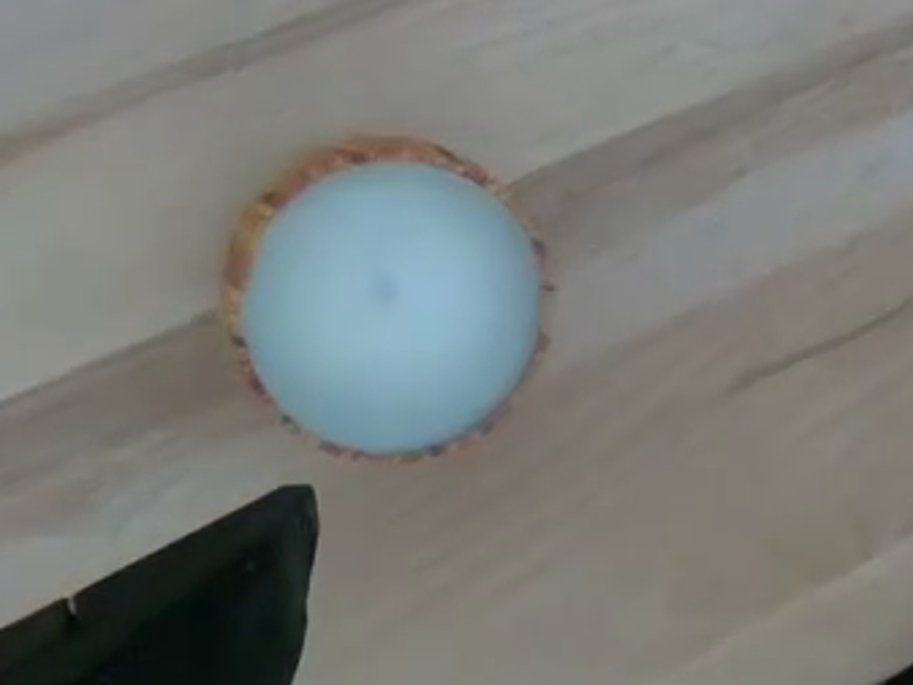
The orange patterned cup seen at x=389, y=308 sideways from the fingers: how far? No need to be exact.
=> left by 39 mm
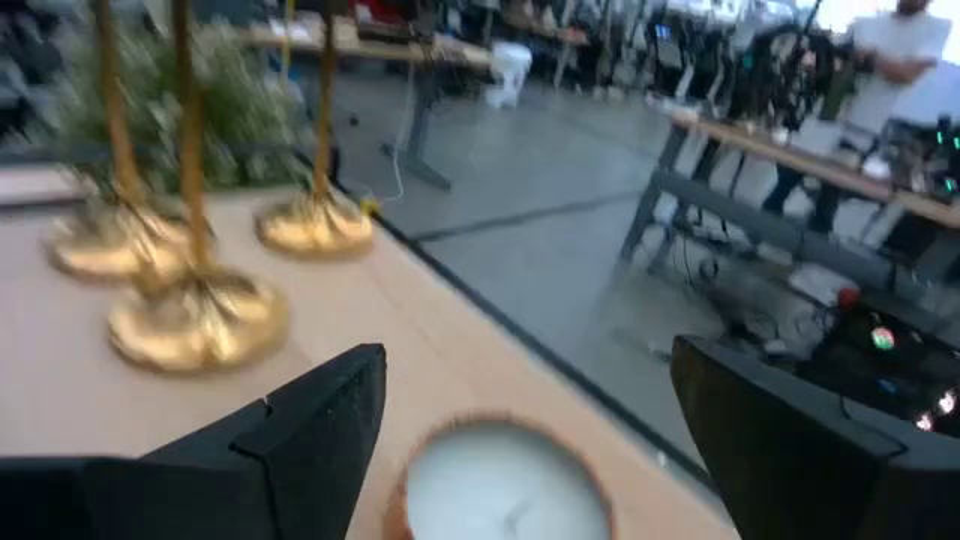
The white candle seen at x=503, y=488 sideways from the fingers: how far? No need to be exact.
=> left by 5 mm
